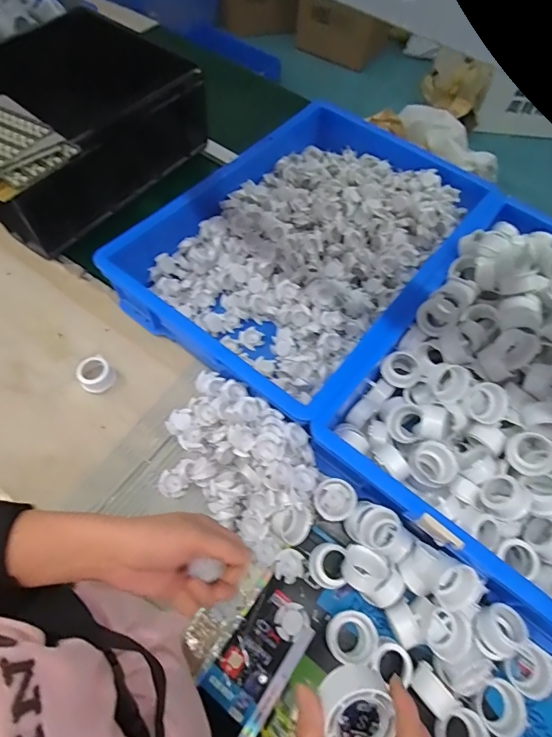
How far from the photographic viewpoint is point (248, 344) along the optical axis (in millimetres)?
695

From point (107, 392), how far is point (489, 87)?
2.42 meters

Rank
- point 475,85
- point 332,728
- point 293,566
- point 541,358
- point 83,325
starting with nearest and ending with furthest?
1. point 332,728
2. point 293,566
3. point 541,358
4. point 83,325
5. point 475,85

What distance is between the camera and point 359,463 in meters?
0.51

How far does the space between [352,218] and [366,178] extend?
9.7 centimetres

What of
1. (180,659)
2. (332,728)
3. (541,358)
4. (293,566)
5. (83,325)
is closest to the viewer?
(332,728)

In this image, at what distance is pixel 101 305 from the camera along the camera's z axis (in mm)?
726

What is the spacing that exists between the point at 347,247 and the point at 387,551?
0.50 m

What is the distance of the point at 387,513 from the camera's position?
0.53m

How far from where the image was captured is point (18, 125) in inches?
24.62

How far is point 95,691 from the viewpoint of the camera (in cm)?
27.2

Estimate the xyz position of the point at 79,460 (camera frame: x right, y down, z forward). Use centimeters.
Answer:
(-28.2, 13.2, 59.3)

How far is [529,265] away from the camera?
60.3cm

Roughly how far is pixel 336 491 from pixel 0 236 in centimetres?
76.3

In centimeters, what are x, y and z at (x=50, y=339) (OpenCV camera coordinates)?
(-37.9, -4.8, 69.3)

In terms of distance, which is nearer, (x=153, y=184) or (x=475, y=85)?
(x=153, y=184)

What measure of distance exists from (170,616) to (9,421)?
1.236 feet

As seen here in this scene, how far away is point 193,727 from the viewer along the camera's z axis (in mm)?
367

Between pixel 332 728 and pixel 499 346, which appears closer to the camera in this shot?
pixel 332 728

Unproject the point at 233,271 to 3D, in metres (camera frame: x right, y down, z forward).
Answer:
(-0.074, -0.167, 0.717)

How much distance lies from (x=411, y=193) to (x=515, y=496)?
1.761 ft

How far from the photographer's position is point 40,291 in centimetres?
74.8
